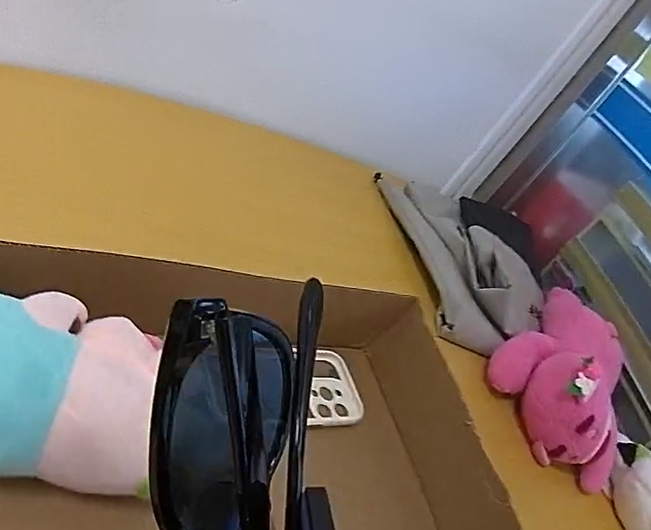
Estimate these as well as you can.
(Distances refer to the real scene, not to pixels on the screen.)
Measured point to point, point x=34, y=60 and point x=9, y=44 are 45 mm apart.
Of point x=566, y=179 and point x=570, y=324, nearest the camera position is point x=570, y=324.
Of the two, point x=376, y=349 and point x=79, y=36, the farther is point x=79, y=36.
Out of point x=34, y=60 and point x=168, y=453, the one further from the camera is point x=34, y=60.
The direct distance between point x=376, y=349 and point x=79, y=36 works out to 557 mm.
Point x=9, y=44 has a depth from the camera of 582 mm.
